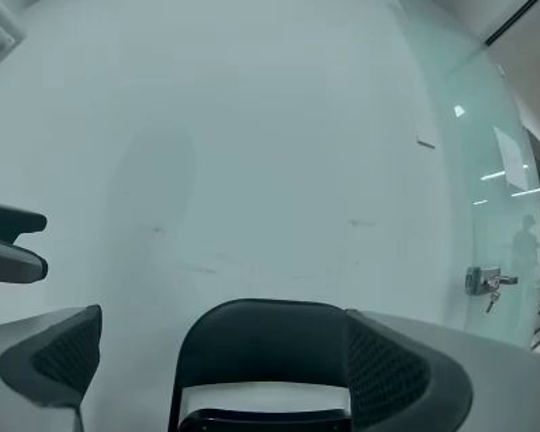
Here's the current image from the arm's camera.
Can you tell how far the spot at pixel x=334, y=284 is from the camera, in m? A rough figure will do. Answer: 0.50 meters.
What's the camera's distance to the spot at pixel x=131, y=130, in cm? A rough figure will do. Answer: 45 centimeters.
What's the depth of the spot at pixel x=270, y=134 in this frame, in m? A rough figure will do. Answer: 0.52 meters.
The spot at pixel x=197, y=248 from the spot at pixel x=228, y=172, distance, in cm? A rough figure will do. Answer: 20 centimeters.
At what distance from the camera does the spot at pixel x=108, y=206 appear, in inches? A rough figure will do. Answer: 16 inches.
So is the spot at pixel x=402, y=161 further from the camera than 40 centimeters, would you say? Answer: Yep.
